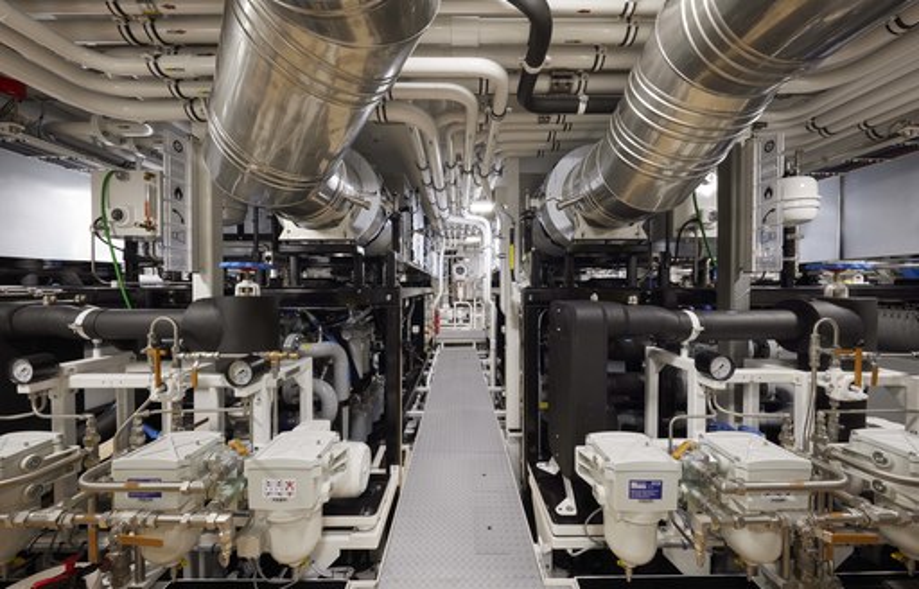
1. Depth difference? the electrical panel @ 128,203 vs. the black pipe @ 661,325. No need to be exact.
1ft.
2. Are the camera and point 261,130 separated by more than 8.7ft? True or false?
False.
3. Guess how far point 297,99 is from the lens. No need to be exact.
4ft.
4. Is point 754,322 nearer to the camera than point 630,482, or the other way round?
Point 630,482.
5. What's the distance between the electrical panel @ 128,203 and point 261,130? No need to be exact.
4ft.
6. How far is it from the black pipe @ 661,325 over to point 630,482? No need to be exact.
2ft.
